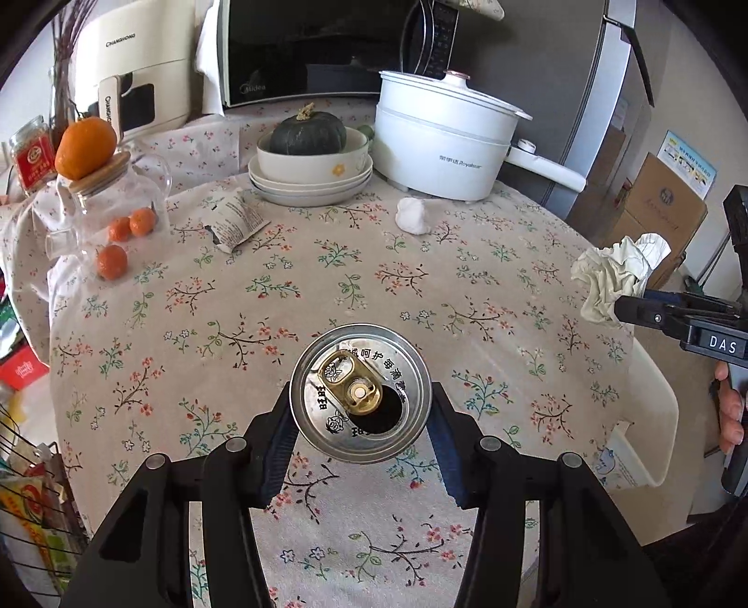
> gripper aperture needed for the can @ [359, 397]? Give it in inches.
1.9 inches wide.
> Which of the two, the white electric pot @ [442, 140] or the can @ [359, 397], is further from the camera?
The white electric pot sits farther back.
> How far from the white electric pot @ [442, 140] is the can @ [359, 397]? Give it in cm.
approx 36.0 centimeters
